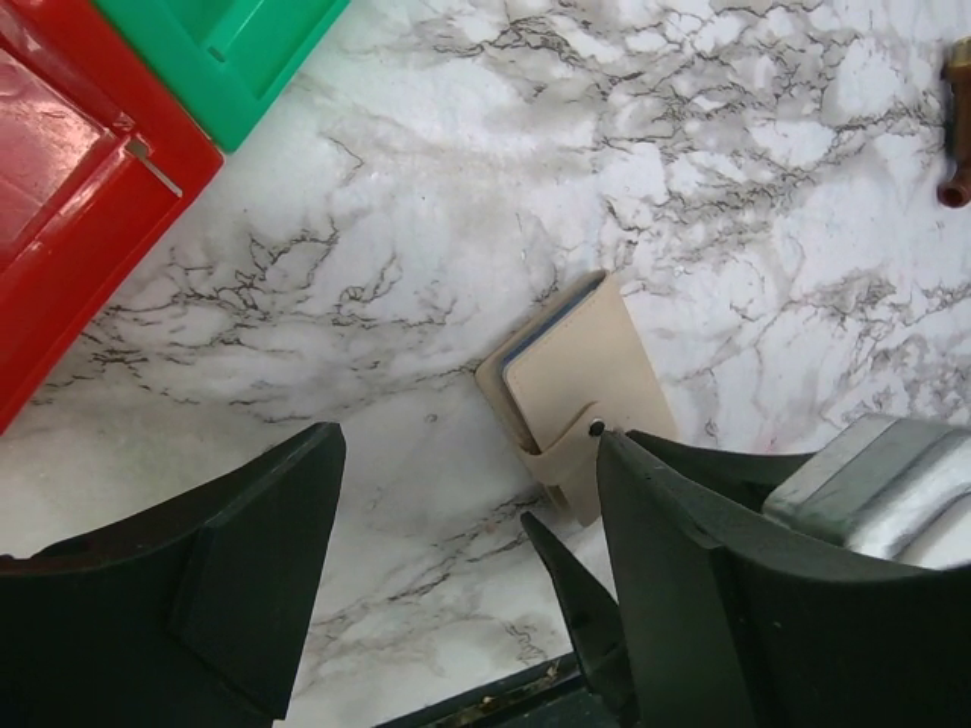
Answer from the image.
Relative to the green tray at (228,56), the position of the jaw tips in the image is lower.
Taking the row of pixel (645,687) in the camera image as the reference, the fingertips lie above it.
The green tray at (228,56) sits 11 cm from the gripper's fingertips.
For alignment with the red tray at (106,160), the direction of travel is left.
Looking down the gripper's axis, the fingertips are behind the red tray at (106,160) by 5 cm.
